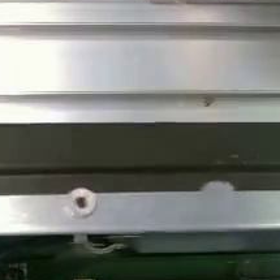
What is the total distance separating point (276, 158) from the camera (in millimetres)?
89

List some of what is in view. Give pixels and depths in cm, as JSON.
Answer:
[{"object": "case wall", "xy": [155, 156], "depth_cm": 8.8}]

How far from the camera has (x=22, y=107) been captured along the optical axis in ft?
0.871

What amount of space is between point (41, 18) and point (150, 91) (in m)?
0.070

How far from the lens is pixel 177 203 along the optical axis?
0.087m

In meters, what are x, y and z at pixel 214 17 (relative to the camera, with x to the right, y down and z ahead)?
(0.041, -0.067, 0.295)

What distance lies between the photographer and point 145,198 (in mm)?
87

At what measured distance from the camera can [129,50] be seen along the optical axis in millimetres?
283

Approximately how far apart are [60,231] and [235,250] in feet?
0.531

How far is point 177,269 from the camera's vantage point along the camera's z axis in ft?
0.756

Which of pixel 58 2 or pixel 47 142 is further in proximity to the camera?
pixel 58 2

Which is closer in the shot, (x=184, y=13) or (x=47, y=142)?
(x=47, y=142)

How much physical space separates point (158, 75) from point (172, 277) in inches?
4.32

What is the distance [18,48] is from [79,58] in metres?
0.032

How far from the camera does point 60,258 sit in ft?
0.750

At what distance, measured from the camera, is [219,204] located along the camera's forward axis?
87 mm

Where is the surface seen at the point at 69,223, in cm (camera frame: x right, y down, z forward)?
(-1.2, 1.4, 8.6)

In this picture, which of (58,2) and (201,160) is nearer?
(201,160)
